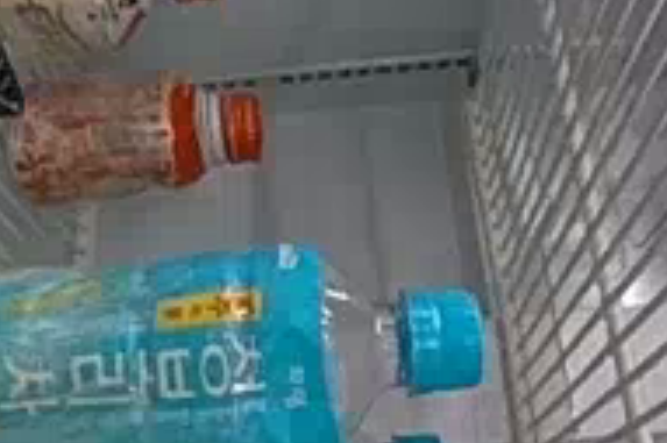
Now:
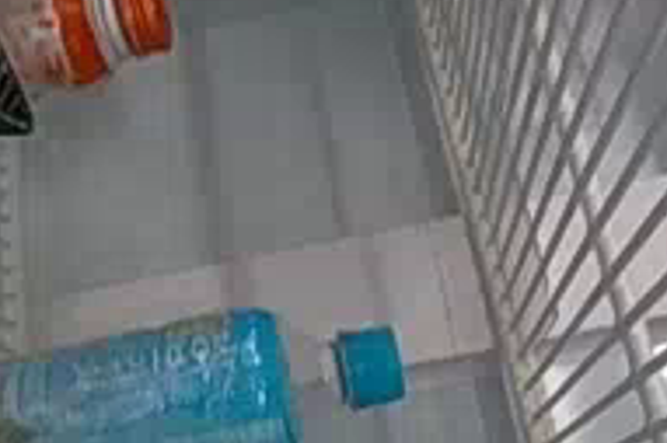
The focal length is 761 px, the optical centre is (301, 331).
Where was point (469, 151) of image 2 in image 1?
[506, 260]
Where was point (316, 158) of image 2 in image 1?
[365, 250]
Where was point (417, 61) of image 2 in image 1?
[465, 172]
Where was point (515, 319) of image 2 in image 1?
[535, 423]
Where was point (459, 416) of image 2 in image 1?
out of view
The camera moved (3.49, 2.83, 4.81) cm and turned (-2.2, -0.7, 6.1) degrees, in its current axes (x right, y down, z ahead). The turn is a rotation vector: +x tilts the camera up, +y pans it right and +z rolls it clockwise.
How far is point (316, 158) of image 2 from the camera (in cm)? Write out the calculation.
In image 1: (365, 250)
Lens distortion: small
With the camera's turn undone = (365, 250) rotated by (2.2, 0.7, -6.1) degrees = (364, 213)
Disparity in y = 213 − 158 = 55 px
Pixels from centre = 213 − 331 = -118 px
Depth = (focal length × move down − pixels from centre × move ahead) ÷ disparity = (761 × 2.83 − (-118) × 4.81) ÷ 55 = (2153.63 − (-567.58)) ÷ 55 = 2721.21 ÷ 55 = 49.5 cm
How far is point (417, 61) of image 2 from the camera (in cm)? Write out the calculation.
In image 1: (465, 172)
Lens distortion: small
With the camera's turn undone = (465, 172) rotated by (2.2, 0.7, -6.1) degrees = (457, 124)
Disparity in y = 124 − 61 = 63 px
Pixels from centre = 124 − 331 = -207 px
Depth = (focal length × move down − pixels from centre × move ahead) ÷ disparity = (761 × 2.83 − (-207) × 4.81) ÷ 63 = (2153.63 − (-995.67)) ÷ 63 = 3149.3 ÷ 63 = 50.0 cm
